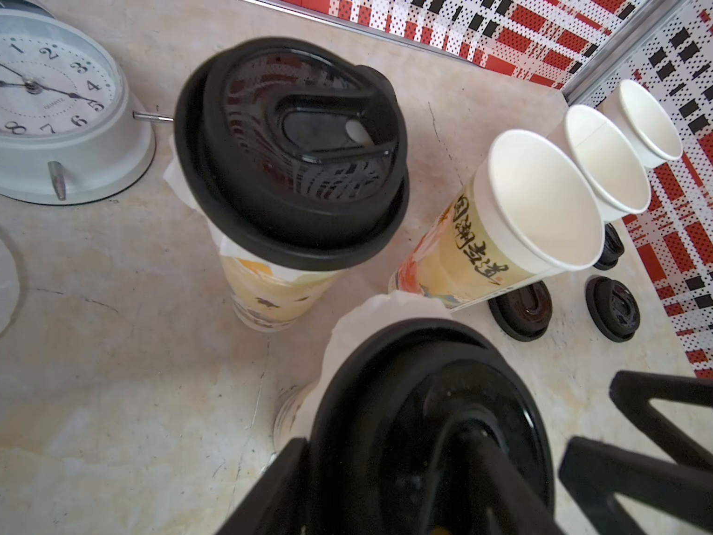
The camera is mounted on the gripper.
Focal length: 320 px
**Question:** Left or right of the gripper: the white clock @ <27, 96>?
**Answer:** left

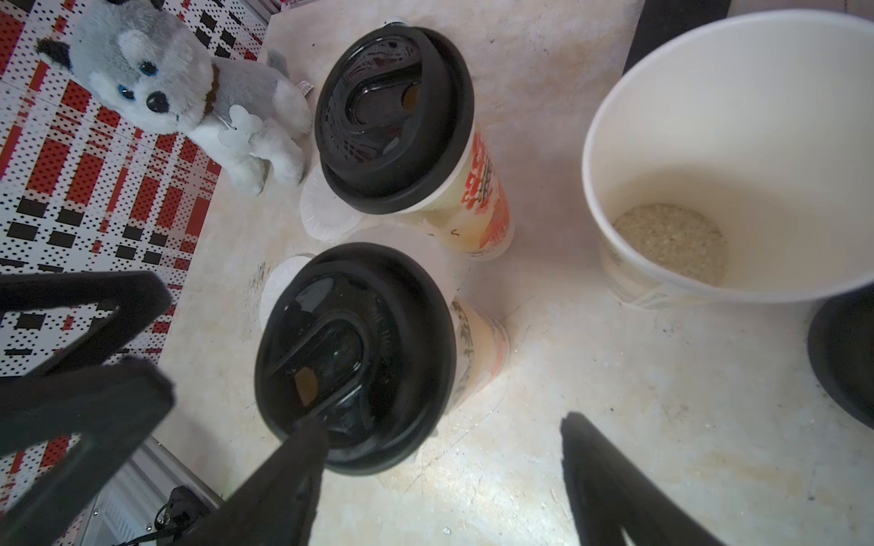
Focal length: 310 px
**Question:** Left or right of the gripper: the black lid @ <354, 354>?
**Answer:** left

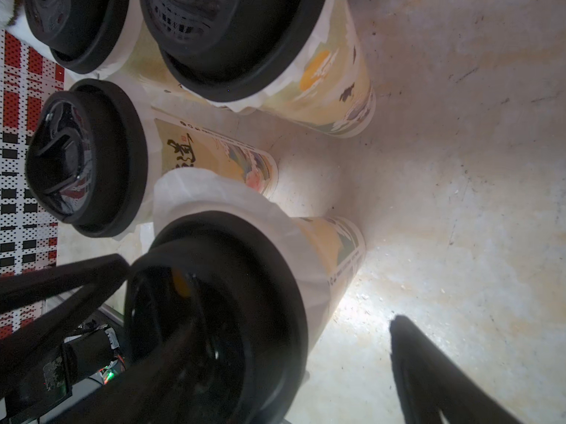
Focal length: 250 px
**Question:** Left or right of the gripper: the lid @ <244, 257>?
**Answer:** left

